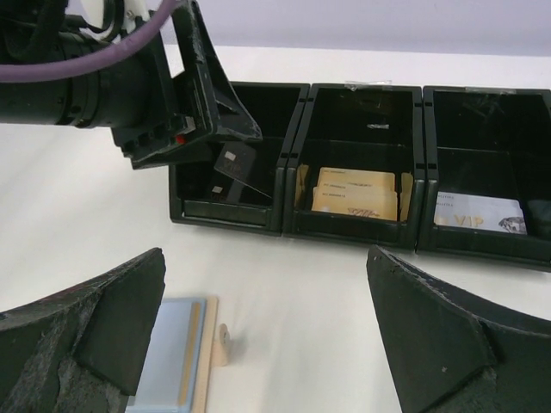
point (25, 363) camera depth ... 6.3 centimetres
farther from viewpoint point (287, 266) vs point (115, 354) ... point (287, 266)
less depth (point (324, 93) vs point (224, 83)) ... point (224, 83)
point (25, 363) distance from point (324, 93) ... 37.6 centimetres
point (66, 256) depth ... 37.2 centimetres
